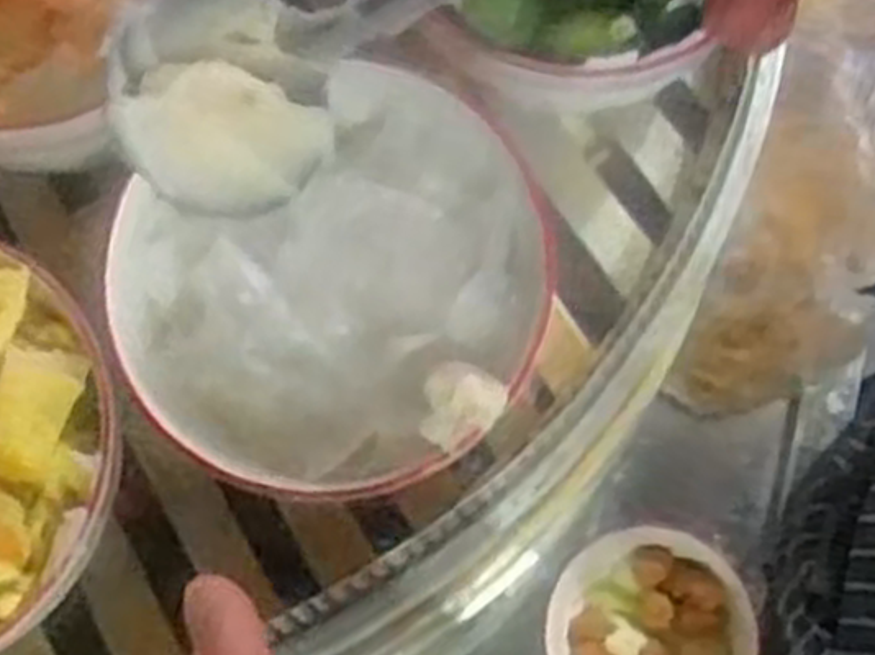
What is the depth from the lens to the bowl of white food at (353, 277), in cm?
39.7
